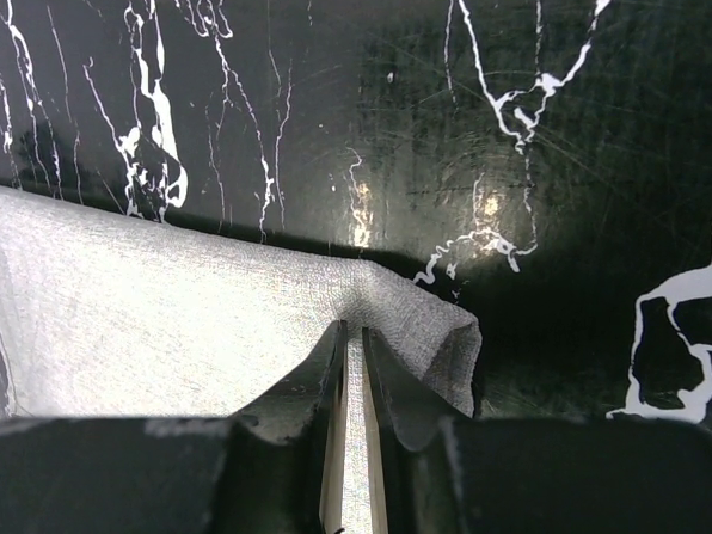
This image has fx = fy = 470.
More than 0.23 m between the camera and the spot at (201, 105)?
no
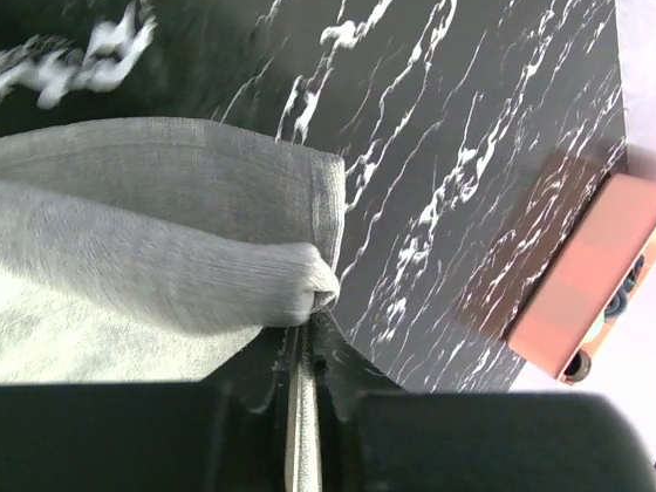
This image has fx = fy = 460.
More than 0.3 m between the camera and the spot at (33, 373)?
no
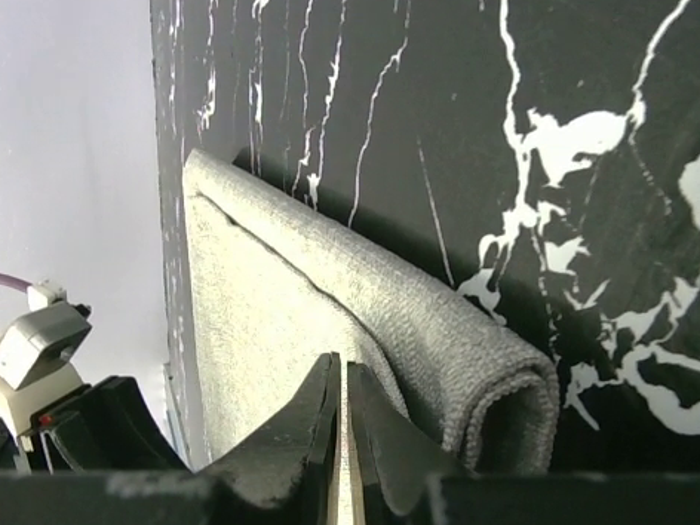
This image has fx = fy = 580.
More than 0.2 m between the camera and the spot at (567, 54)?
no
